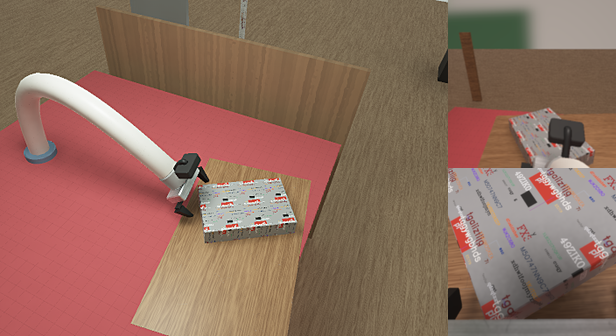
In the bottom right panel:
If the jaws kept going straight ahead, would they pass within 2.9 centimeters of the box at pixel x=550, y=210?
no

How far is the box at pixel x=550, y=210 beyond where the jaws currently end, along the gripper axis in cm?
2.4

